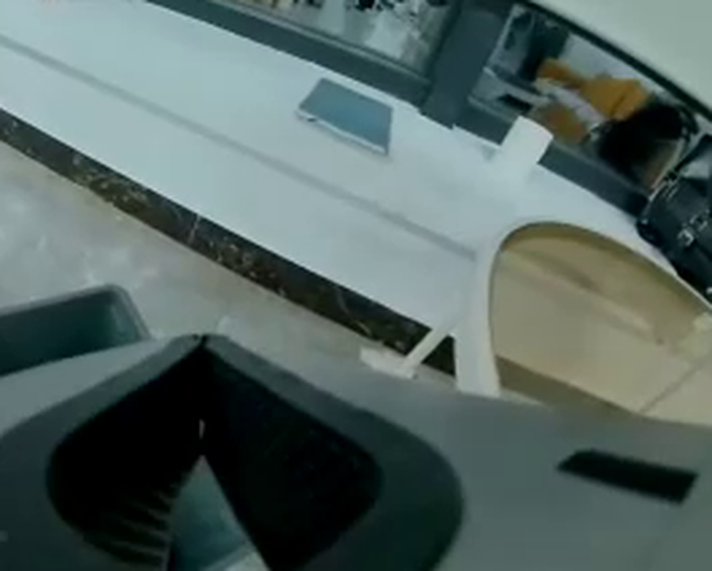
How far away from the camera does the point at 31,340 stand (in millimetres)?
324

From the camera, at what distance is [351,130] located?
23.94 inches

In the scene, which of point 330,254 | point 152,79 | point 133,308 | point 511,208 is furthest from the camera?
point 330,254

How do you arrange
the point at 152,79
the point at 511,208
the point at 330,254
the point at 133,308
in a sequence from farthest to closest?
the point at 330,254
the point at 511,208
the point at 152,79
the point at 133,308

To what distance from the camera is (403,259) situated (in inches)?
30.09

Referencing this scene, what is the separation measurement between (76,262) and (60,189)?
0.214 meters

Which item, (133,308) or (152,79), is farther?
(152,79)

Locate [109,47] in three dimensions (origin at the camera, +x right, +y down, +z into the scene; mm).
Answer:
(-422, -411, 541)

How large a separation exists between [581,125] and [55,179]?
1328mm

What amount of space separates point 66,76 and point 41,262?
37.8 cm

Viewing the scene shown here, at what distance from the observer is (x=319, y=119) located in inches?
23.20

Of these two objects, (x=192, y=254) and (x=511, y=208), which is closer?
(x=511, y=208)

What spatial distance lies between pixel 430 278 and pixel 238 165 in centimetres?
39.9

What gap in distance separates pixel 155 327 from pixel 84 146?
410 millimetres

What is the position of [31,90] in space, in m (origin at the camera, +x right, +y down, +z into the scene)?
(-0.666, -0.378, 0.596)

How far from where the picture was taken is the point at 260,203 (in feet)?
2.353

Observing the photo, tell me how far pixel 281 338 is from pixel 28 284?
0.479 m

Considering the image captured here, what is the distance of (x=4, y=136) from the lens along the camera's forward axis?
684mm

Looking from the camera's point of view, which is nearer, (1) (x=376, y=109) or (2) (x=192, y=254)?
(1) (x=376, y=109)

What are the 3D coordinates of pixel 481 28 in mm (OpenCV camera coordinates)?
(268, -453, 696)

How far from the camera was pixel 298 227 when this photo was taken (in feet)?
2.437

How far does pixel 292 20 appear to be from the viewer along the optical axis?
774 mm

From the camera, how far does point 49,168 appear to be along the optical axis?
2.387ft
